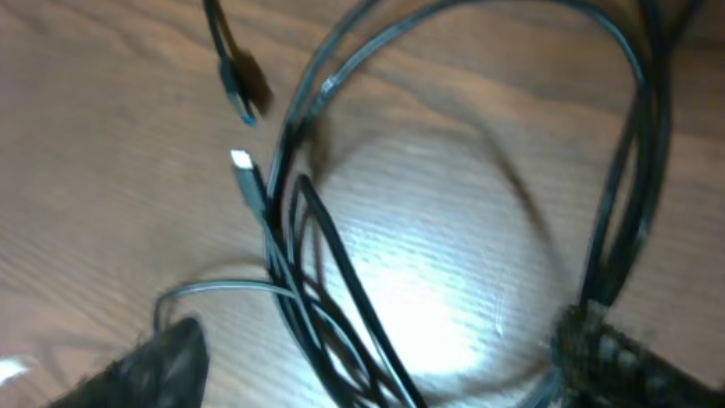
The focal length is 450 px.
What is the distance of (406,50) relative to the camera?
193 millimetres

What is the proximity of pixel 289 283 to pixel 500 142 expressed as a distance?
0.12 meters

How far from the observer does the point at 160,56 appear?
0.798 feet

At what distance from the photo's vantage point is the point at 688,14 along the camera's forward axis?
15.4 centimetres

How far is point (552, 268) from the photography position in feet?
0.61

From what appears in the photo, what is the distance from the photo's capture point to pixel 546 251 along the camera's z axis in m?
0.18

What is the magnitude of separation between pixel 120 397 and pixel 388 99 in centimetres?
16.0

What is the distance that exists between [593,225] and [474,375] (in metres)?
0.09

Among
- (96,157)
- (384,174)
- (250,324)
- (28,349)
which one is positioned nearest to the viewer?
(384,174)

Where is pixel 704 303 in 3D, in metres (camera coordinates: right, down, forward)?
(0.128, 0.037, 0.166)

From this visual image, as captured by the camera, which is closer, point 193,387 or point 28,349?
point 193,387

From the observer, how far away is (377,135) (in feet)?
0.67

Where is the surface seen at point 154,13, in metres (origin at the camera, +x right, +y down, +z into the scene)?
(-0.112, -0.103, 0.240)

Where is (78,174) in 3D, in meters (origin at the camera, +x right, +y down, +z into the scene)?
(-0.179, -0.019, 0.284)

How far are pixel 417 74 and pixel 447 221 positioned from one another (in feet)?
0.21

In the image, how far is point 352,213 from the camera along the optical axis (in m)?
0.21

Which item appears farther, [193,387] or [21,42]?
[21,42]

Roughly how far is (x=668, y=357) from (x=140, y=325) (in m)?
0.28

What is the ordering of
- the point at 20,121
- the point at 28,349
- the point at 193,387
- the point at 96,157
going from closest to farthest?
the point at 193,387
the point at 96,157
the point at 20,121
the point at 28,349

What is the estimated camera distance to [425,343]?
0.21m

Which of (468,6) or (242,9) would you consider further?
(242,9)

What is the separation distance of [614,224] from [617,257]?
13 millimetres

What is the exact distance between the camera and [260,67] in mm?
221
